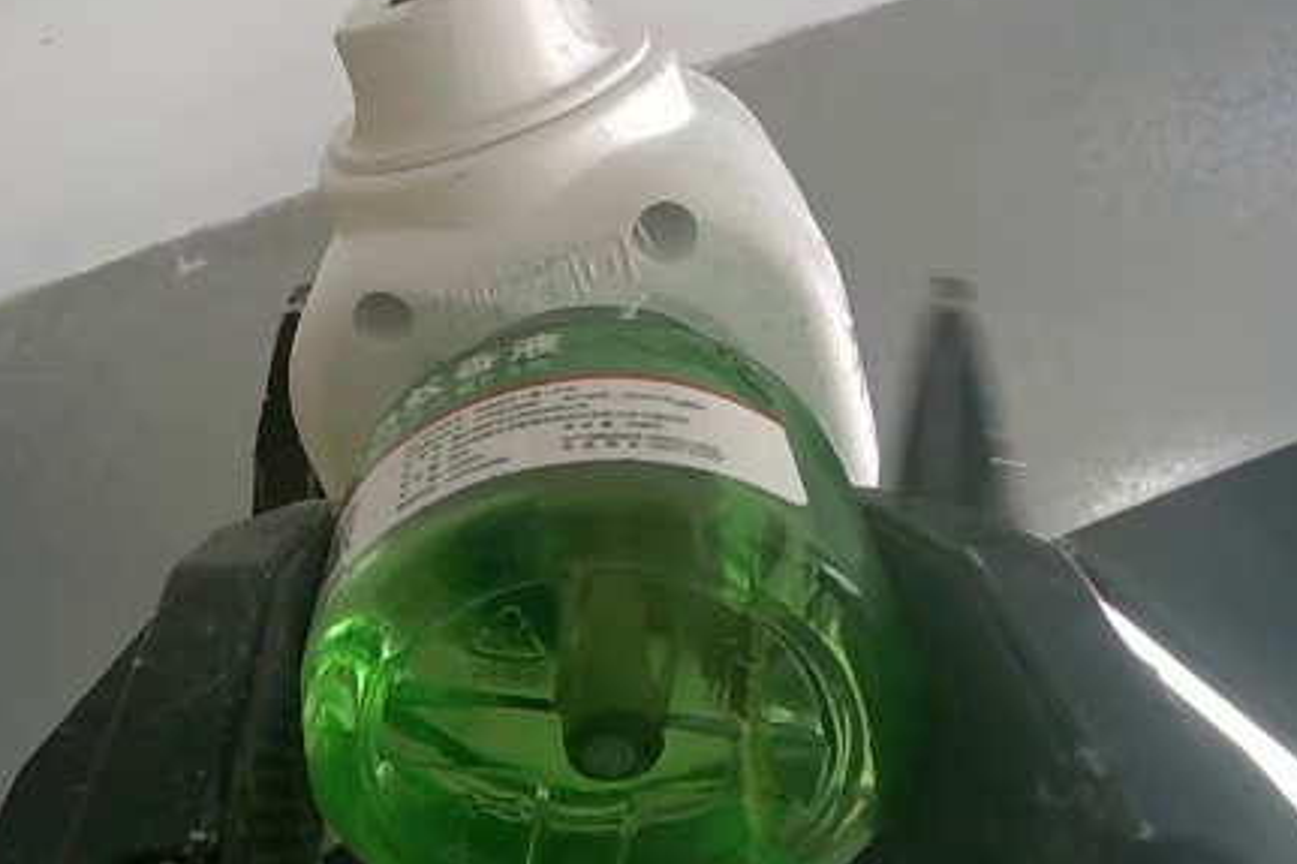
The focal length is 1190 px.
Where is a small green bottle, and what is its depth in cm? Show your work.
Location: (606, 696)
Edge pixels: (314, 629), (895, 629)
Apparent size = 895 - 314 = 581 px
Real size ~ 3.8 cm
Depth = focal length * real size / apparent size = 1190 * 3.8 / 581 = 7.8 cm
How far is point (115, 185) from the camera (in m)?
0.51
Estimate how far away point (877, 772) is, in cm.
7.8
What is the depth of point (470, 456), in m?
0.08
